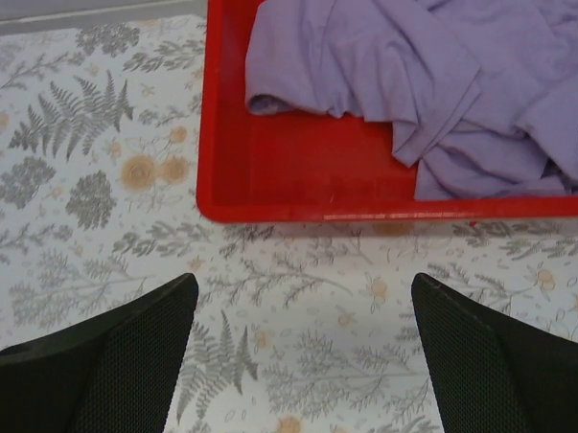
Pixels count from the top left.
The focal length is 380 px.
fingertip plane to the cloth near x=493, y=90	19 centimeters
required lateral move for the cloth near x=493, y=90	right
